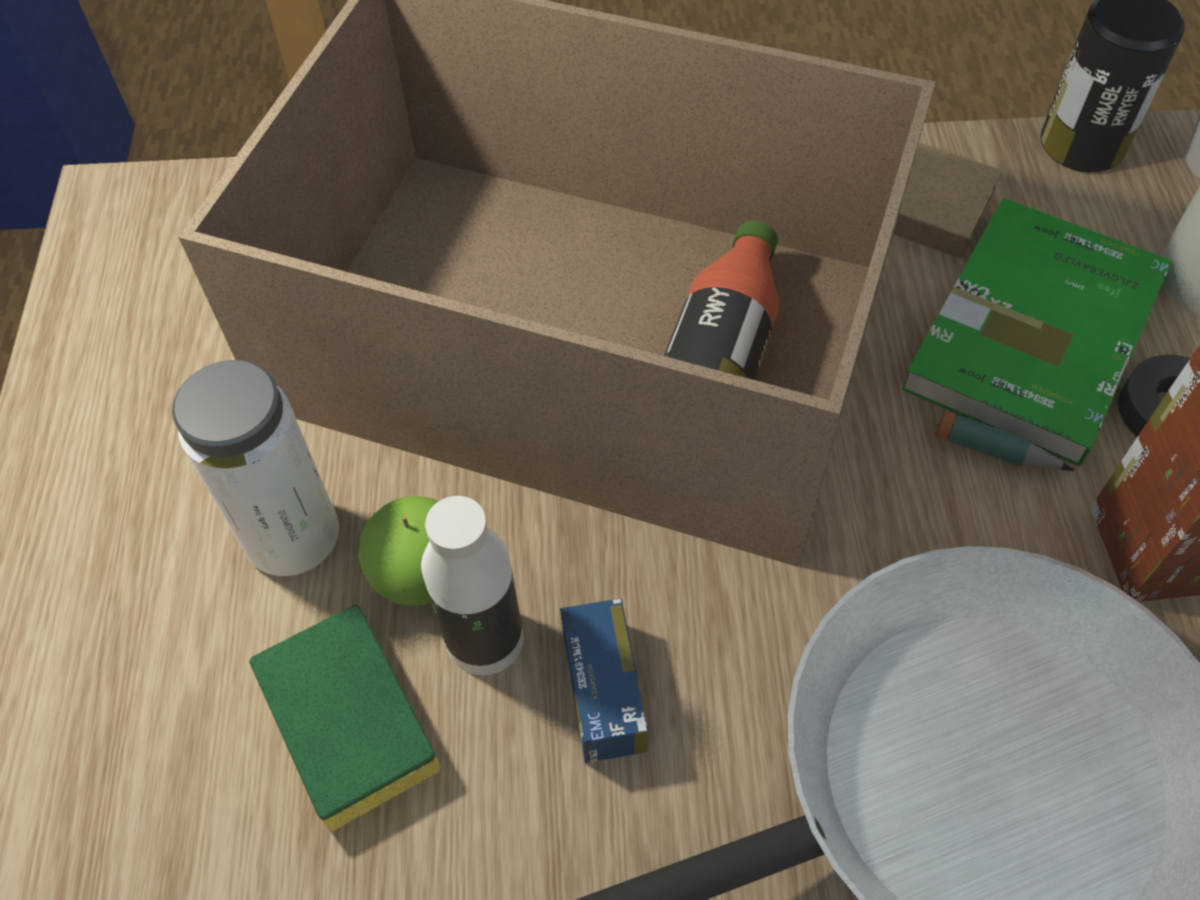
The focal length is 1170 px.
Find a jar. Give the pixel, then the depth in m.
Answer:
[256, 465], 0.628 m

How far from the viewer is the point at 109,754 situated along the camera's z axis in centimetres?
67.8

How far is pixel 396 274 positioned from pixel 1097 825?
58.3 centimetres

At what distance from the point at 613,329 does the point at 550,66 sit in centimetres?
18.5

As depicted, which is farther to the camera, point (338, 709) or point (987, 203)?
point (987, 203)

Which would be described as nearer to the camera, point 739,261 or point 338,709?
point 338,709

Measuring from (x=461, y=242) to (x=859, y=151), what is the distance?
11.72 inches

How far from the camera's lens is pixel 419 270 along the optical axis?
34.15 inches

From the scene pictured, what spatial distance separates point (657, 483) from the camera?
708 millimetres

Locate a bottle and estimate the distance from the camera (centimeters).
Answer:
(471, 587), 60.8 centimeters

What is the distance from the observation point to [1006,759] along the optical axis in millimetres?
663

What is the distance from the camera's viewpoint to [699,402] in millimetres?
624

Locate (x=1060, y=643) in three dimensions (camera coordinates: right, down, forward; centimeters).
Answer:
(27.4, 11.5, 70.0)

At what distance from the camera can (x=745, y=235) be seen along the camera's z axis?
32.38 inches

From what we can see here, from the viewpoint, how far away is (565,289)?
0.855 metres

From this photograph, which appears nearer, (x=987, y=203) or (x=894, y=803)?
(x=894, y=803)

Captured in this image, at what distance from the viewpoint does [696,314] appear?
2.516 ft

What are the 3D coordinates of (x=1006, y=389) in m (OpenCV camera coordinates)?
(0.269, -0.040, 0.777)

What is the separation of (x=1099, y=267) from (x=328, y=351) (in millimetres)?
536
